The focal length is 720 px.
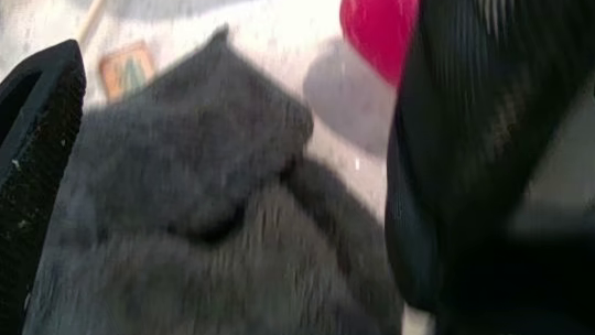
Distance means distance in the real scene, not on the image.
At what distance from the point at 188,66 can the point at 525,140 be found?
199 mm

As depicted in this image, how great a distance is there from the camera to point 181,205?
0.20 metres

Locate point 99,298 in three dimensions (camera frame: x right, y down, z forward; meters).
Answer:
(-0.044, 0.029, 0.161)

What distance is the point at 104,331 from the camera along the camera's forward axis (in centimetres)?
15.8

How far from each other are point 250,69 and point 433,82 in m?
0.18

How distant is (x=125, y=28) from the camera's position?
29.6 cm

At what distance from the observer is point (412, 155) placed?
10.7 cm

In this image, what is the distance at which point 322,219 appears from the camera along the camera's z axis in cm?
21.0

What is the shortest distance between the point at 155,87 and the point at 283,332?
124 millimetres

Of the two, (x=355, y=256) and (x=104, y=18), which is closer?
(x=355, y=256)

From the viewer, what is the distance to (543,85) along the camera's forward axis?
79mm

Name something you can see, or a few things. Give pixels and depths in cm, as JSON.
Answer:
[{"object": "grey cloth", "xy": [193, 250], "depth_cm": 19.0}]

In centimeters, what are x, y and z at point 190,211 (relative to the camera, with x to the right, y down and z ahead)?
(-3.0, 1.2, 20.2)

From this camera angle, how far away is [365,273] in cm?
19.2

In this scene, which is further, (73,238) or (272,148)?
(272,148)

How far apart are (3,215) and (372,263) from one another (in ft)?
0.41

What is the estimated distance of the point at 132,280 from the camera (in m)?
0.17

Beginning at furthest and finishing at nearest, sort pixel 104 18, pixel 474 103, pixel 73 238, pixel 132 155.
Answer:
1. pixel 104 18
2. pixel 132 155
3. pixel 73 238
4. pixel 474 103
